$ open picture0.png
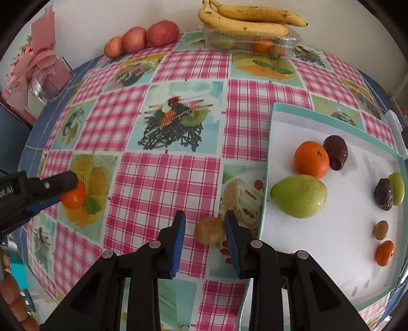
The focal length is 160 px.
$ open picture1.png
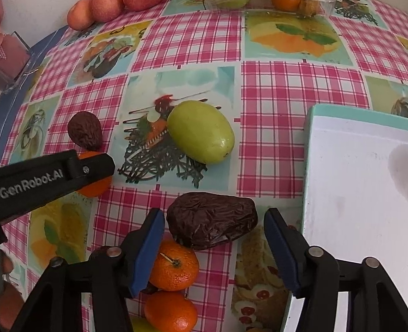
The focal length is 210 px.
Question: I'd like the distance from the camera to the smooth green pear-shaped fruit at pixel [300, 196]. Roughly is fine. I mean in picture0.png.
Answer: 10 centimeters

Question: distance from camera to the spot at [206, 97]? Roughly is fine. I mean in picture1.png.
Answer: 17 centimeters

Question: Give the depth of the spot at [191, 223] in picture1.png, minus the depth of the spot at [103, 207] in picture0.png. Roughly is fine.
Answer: -5 centimeters

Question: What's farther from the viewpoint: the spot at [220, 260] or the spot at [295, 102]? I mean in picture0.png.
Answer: the spot at [295, 102]

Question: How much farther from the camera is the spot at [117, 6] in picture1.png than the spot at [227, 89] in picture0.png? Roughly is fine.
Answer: 7 centimeters

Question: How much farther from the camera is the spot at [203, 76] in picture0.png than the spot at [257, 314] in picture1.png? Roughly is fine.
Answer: 8 centimeters

